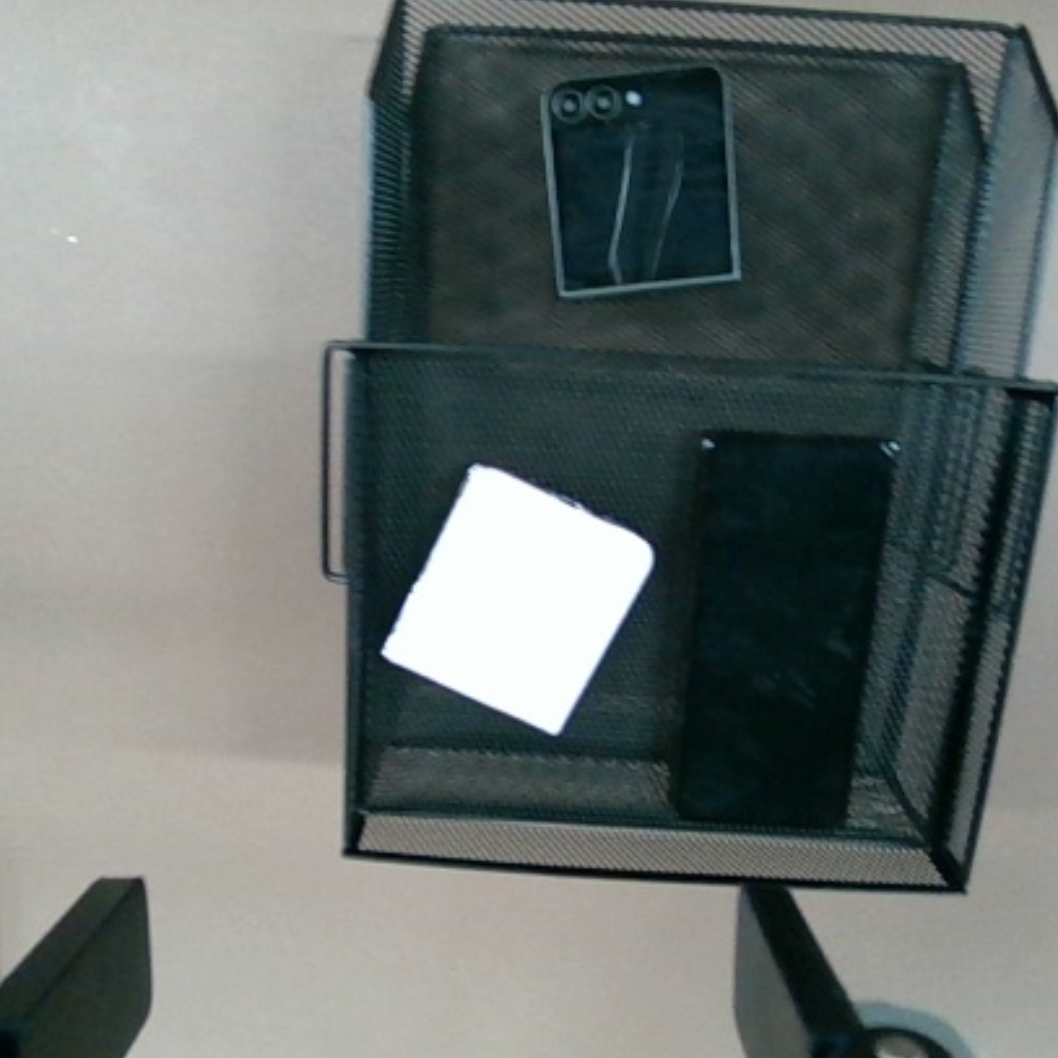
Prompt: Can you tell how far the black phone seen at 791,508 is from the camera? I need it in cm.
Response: 37 centimetres

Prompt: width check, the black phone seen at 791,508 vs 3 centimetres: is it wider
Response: yes

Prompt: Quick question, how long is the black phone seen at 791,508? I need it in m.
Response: 0.16 metres

